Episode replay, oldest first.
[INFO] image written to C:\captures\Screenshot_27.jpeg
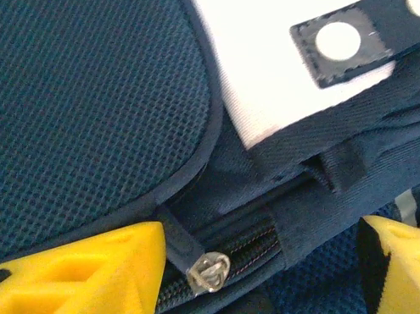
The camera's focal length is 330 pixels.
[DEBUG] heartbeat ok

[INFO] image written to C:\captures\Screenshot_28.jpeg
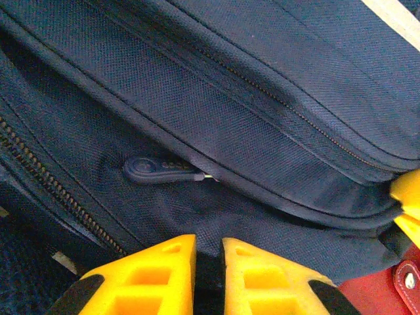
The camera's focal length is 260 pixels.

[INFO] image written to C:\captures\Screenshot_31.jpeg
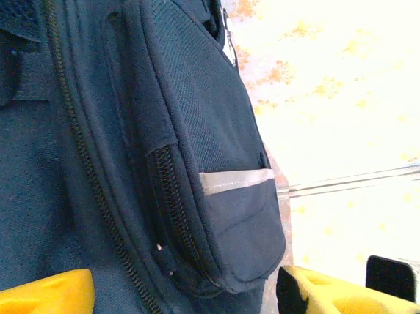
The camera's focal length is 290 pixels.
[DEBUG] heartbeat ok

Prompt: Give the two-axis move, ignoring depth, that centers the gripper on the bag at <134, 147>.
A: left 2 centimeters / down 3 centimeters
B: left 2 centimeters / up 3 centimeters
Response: B

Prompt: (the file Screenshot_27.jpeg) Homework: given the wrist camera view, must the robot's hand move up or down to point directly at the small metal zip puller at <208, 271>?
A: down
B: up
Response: A

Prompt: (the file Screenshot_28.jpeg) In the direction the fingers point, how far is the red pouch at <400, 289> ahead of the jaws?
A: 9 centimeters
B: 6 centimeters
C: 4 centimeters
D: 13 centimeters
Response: C

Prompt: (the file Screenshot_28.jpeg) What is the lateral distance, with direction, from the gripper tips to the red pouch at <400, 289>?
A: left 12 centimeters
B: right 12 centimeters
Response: B

